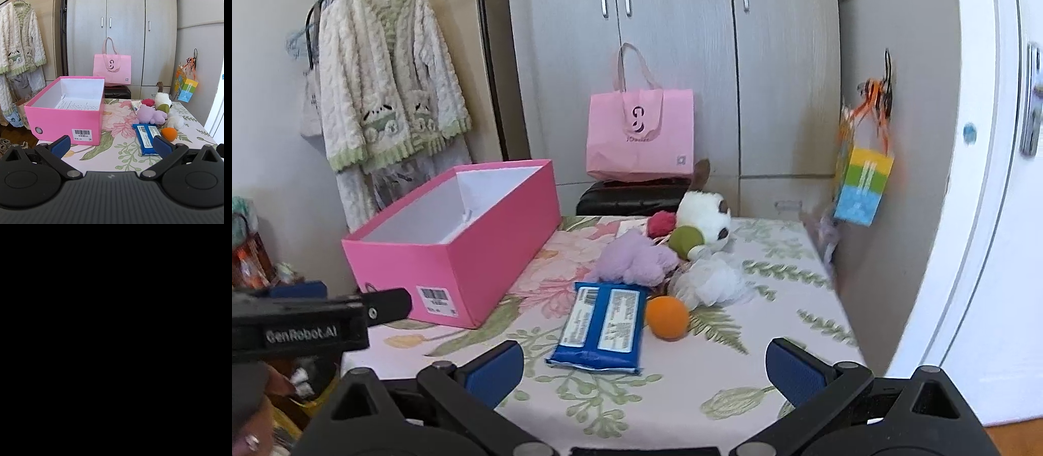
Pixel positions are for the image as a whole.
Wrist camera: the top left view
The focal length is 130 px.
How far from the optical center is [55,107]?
488mm

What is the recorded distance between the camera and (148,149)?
30.7cm

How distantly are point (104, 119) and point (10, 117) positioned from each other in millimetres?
1159

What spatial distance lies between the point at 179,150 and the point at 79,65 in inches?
45.32

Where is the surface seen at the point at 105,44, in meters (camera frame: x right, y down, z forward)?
(-0.055, -0.587, 1.014)

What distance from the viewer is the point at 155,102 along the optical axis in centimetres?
49.1

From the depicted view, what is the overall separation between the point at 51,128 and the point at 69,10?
1079 mm

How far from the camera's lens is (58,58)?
1.19 meters

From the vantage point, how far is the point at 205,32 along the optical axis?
601mm

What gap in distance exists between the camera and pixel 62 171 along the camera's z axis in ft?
0.20

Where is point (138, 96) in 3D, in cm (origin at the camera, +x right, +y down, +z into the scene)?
(27.2, -15.6, 130.0)

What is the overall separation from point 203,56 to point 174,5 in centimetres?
65.4

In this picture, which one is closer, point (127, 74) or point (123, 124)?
point (123, 124)

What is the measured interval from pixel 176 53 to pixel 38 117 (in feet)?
4.37

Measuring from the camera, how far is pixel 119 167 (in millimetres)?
279

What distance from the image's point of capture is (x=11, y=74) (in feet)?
2.40

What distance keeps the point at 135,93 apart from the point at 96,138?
102.9cm

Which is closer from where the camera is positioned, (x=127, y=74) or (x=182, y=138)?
(x=182, y=138)

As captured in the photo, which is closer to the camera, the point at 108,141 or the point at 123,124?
the point at 108,141

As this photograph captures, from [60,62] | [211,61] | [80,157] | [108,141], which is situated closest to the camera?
[80,157]

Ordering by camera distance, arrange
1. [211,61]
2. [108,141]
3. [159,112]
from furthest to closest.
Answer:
1. [211,61]
2. [159,112]
3. [108,141]

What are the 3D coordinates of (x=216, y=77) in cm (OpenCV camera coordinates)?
(66.2, -20.7, 59.2)

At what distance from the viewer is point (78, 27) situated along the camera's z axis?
0.91m
